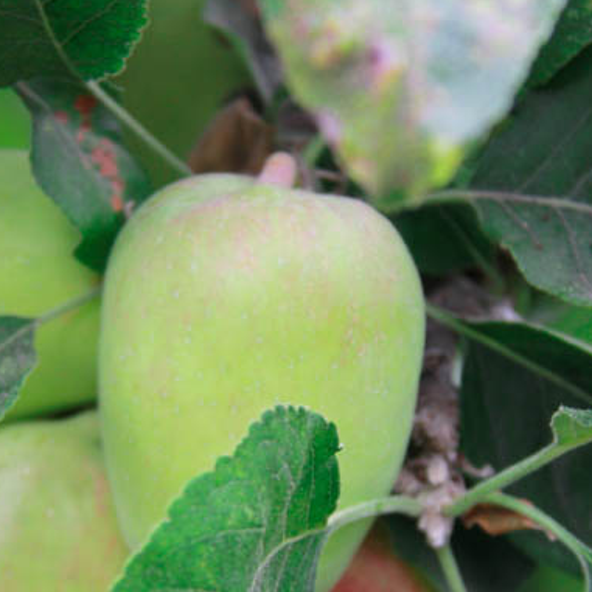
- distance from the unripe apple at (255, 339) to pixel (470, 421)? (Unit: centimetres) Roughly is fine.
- Measured point to point, the unripe apple at (255, 339) and pixel (470, 421) are 9 centimetres apart.
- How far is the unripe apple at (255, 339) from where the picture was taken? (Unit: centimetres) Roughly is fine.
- Along the camera's viewing axis, the unripe apple at (255, 339) is 36 centimetres out.
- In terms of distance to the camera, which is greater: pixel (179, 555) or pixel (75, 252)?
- Comparing pixel (179, 555) with pixel (75, 252), the object at greater depth is pixel (75, 252).
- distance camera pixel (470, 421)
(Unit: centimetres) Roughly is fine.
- The scene depth at pixel (470, 421) is 43 centimetres.
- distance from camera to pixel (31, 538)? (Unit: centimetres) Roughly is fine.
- Pixel (31, 538) is at a depth of 41 centimetres.
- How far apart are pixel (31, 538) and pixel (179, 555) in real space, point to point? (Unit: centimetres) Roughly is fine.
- The direct distance between pixel (31, 538) and pixel (179, 555) works out to 9 centimetres.
